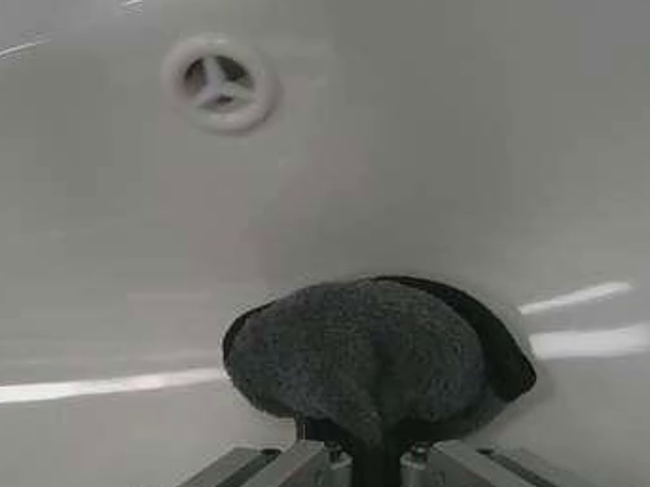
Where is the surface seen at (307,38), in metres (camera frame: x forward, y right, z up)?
(0.179, -0.004, 0.049)

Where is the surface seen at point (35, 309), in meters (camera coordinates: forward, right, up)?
(0.261, -0.102, -0.024)

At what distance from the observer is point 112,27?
0.189 metres

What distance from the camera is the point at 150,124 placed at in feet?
0.653

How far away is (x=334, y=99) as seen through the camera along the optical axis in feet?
0.626

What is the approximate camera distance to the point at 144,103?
194 mm

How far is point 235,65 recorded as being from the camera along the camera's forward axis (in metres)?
0.187

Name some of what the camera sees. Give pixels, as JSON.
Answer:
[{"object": "towel", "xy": [368, 353]}]

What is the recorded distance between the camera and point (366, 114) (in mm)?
194

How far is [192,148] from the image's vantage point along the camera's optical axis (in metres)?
0.204

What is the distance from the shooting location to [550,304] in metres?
0.214
